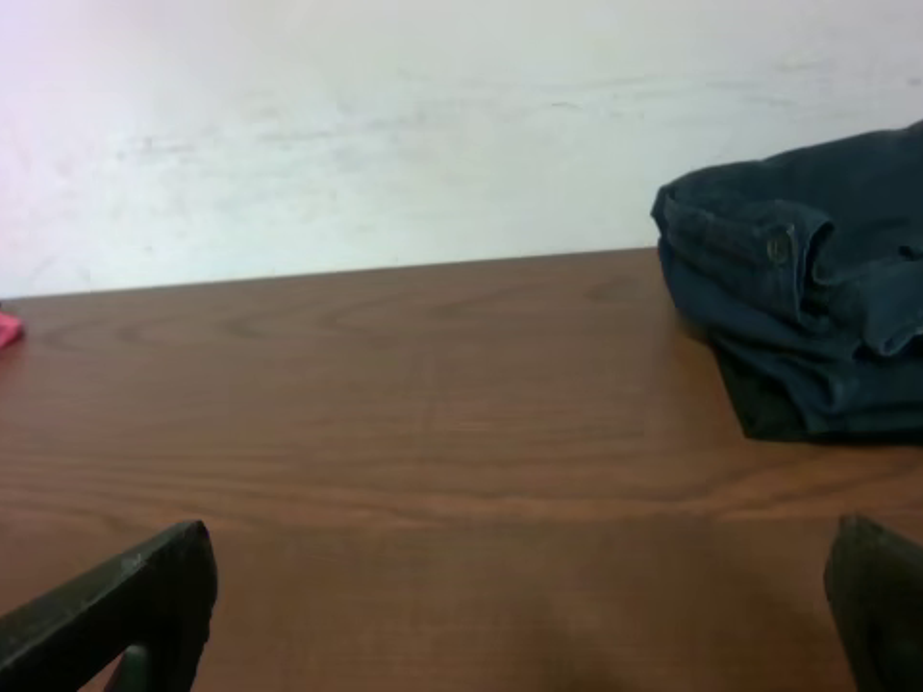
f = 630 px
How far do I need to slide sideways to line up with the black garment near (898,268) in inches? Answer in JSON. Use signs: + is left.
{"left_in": -7.2}
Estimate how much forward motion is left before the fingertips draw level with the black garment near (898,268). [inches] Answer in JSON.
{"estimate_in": 8.5}
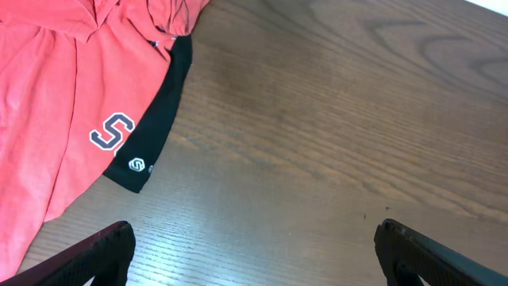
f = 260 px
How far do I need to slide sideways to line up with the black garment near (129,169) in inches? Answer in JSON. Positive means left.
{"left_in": 6.2}
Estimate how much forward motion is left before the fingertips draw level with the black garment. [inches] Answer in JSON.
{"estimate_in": 8.0}
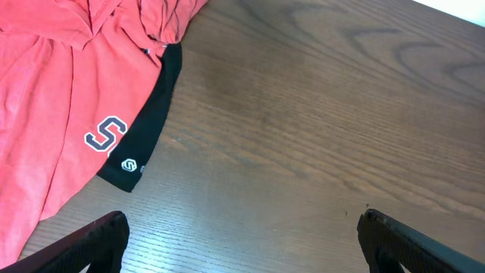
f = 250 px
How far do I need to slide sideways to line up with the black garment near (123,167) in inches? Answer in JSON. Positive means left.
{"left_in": 6.3}
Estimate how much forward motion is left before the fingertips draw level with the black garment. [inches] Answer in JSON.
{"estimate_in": 7.9}
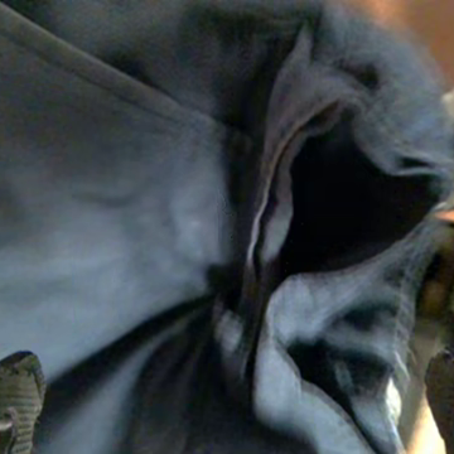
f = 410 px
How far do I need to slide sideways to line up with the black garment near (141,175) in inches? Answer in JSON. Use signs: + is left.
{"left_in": 1.8}
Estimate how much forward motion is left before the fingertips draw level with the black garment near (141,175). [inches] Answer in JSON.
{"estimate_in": 4.7}
